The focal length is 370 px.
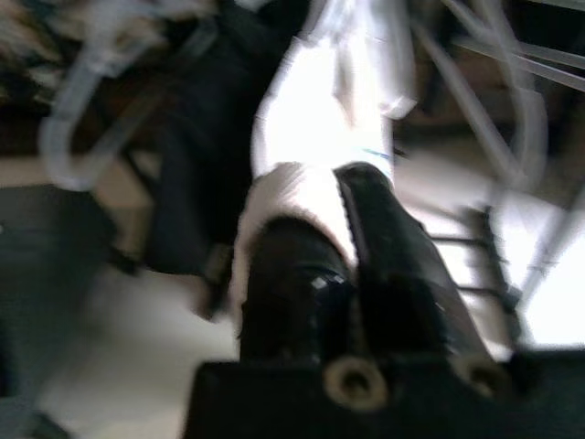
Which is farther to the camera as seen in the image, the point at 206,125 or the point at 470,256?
the point at 470,256

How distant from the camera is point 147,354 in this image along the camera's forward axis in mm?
852

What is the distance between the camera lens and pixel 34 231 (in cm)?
80.8

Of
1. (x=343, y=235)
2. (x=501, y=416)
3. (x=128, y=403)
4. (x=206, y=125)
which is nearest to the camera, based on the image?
(x=501, y=416)

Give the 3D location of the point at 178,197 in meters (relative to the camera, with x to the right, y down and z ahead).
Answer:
(-0.113, -0.016, 0.361)

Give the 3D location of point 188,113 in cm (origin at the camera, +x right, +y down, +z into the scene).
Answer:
(-9.7, -9.3, 34.0)

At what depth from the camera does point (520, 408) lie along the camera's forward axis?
5.8 cm

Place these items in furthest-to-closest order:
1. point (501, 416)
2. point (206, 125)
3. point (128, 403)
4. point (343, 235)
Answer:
point (128, 403), point (206, 125), point (343, 235), point (501, 416)

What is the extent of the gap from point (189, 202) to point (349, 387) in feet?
1.08

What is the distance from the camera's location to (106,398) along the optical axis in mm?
812

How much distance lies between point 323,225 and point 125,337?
96.1cm

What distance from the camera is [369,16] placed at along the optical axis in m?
0.44

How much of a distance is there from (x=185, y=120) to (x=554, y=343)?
2.770ft

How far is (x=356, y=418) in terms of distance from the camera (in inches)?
2.37

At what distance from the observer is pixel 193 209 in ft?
1.24

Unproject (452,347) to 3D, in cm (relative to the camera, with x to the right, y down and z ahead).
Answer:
(3.2, 2.7, 7.2)

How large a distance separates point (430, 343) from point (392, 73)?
1.659ft

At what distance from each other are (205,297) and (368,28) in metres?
0.73

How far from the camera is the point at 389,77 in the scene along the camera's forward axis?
508 millimetres

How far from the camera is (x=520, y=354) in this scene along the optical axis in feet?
0.20

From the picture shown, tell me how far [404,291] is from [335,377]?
29 millimetres
